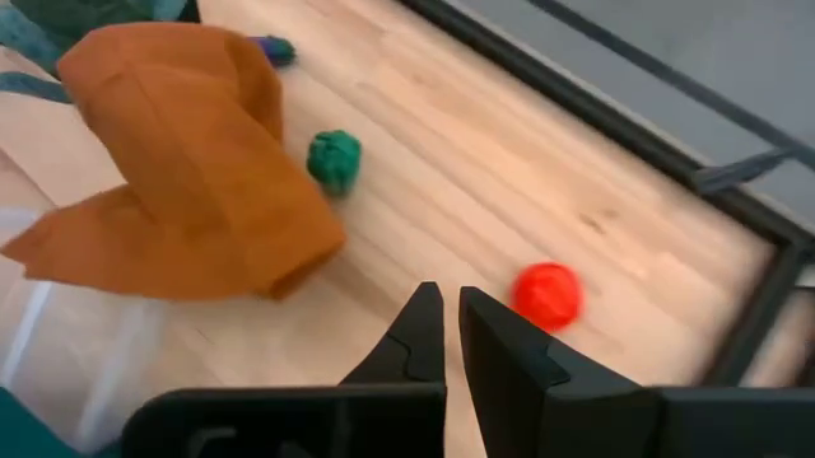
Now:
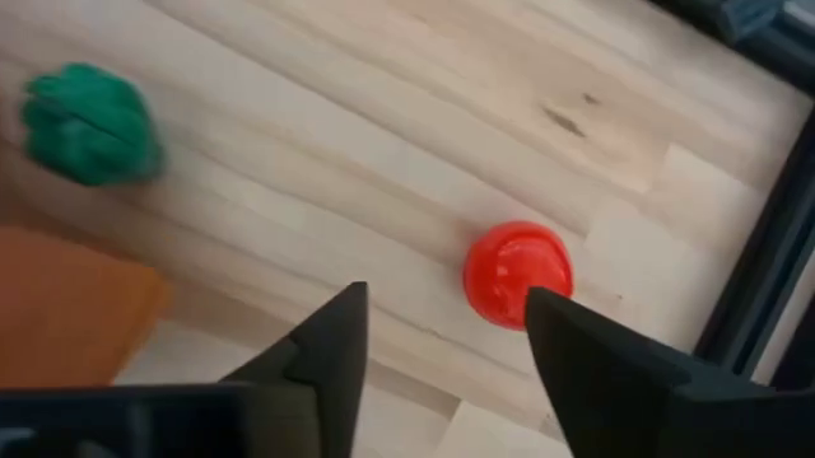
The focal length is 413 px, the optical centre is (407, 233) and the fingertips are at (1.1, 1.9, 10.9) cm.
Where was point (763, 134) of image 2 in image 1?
[735, 260]
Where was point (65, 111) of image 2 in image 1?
[334, 146]
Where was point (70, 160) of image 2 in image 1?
[326, 168]
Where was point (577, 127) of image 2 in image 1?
[600, 228]
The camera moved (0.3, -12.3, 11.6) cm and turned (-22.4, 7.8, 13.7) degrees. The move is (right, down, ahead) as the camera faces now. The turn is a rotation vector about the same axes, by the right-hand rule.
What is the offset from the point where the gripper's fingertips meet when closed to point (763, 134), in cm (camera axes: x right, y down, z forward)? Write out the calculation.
In image 1: (735, 260)
Lens distortion: small
Corrected for the turn = (735, 260) rotated by (22.4, -7.8, -13.7) degrees = (653, 26)
Parallax in x = 653 - 763 = -110 px
Pixels from centre = 653 - 407 = 246 px
Depth = (focal length × move right - pixels from centre × move ahead) / parallax = (413 × 0.3 - 246 × 11.6) / (-110) = (123.9 - 2853.6) / (-110) = -2729.7 / (-110) = 24.8 cm
Right of the camera ≈ 21.6 cm
Down from the camera ≈ -6.1 cm
Offset = (right, down, depth) - fingertips = (21.6, -6.1, 24.8) - (1.1, 1.9, 10.9) = (20.5, -8.0, 13.9) cm
Between the fingers? no
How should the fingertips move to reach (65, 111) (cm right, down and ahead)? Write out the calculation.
In image 1: (334, 146)
Lens distortion: small
Corrected for the turn = (334, 146) rotated by (22.4, -7.8, -13.7) degrees = (210, -21)
Parallax in x = 210 - 65 = 145 px
Pixels from centre = 210 - 407 = -197 px
Depth = (focal length × move right - pixels from centre × move ahead) / parallax = (413 × 0.3 - (-197) × 11.6) / 145 = (123.9 - (-2285.2)) / 145 = 2409.1 / 145 = 16.6 cm
Right of the camera ≈ -13.9 cm
Down from the camera ≈ -5.0 cm
Offset = (right, down, depth) - fingertips = (-13.9, -5.0, 16.6) - (1.1, 1.9, 10.9) = (-15.0, -6.9, 5.7) cm
Between the fingers? no
